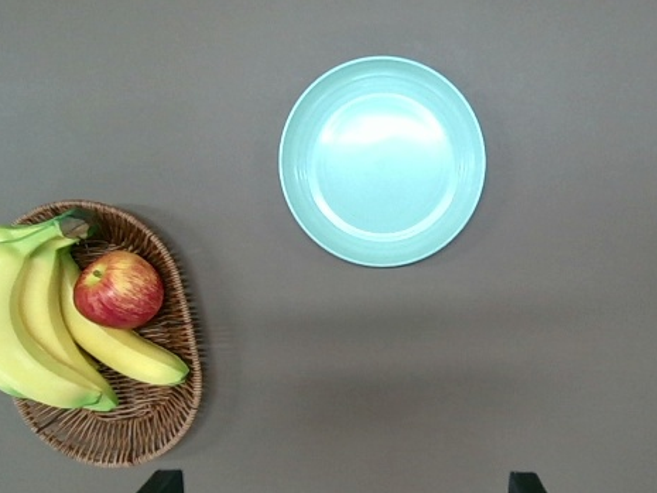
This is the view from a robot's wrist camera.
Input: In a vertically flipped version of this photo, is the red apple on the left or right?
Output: left
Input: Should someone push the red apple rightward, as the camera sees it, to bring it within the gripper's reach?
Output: yes
